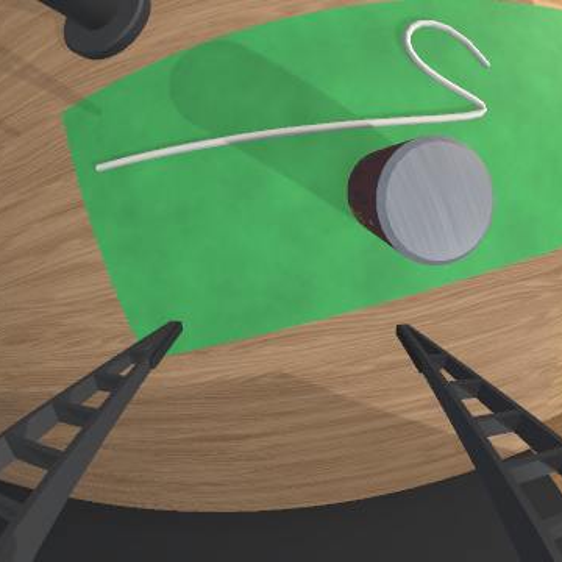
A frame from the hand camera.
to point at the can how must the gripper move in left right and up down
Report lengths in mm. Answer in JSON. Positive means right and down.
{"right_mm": 71, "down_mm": -54}

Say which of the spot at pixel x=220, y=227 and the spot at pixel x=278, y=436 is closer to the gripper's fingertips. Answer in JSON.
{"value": "spot at pixel x=220, y=227"}

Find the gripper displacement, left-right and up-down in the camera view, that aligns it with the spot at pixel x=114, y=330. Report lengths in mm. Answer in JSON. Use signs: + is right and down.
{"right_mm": -186, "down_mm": 78}

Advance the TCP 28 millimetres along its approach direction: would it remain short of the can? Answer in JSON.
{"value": true}

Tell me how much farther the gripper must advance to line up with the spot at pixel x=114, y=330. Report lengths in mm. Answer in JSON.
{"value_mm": 153}

